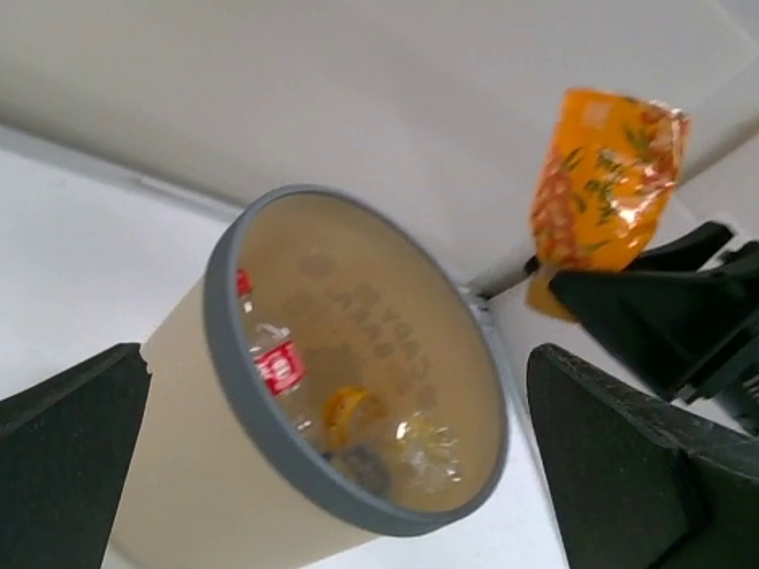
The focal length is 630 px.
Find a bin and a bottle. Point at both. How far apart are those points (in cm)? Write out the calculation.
Bin: at (231, 503), depth ≈ 36.6 cm
Bottle: at (275, 351), depth ≈ 46.1 cm
Offset in the image plane ≈ 8.0 cm
Depth offset = 46.1 − 36.6 = 9.5 cm
Distance = √(offset in the image plane² + depth offset²) = √(8.0² + 9.5²) = 12.4 cm
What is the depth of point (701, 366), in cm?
30.7
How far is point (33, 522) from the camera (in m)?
0.099
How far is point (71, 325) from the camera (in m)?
0.546
